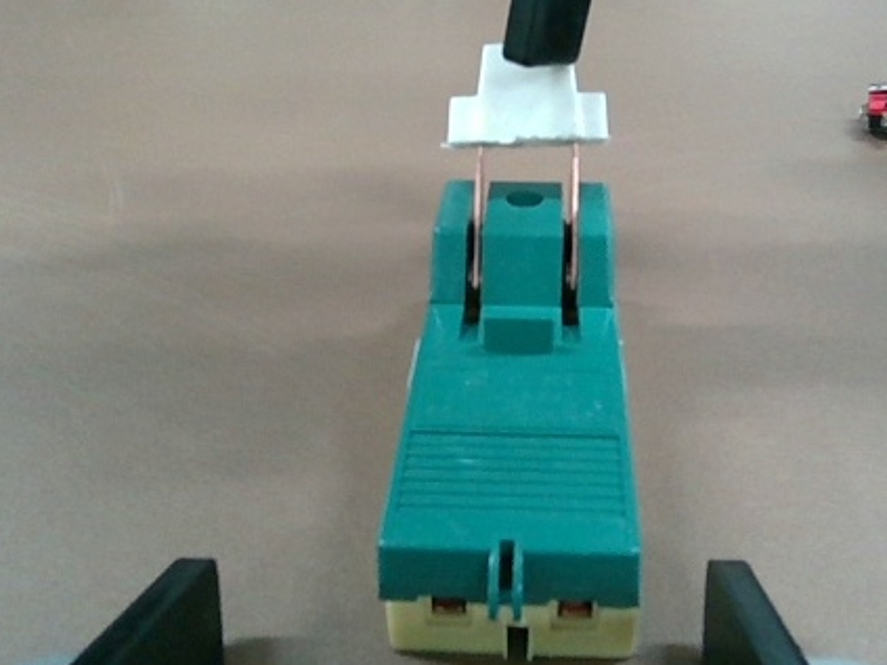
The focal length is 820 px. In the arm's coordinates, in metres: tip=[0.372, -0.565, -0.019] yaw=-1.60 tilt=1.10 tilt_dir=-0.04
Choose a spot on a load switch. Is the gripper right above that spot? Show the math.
Load switch: at (508, 439)
Spot straight below the gripper: (463, 607)
Gap right in the image ~ 0.010 m
Gap up in the image ~ 0.006 m
Image right, in the arm's axes = (cos(yaw), sin(yaw)) = (cos(-1.60), sin(-1.60)) = (-0.029, -1.000)
Image up, in the arm's axes = (-sin(yaw), cos(yaw)) = (1.000, -0.029)
Move = gap right * image right + gap up * image up = 0.010 * (-0.029, -1.000) + 0.006 * (1.000, -0.029) = (0.006, -0.010) m
New position = tip + move = (0.372, -0.565) + (0.006, -0.010) = (0.378, -0.575) m
Distance to move = sqrt(0.006**2 + (-0.010)**2) = 0.012 m
Lined up (within 0.02 m)? 0.012 < 0.02, so yes
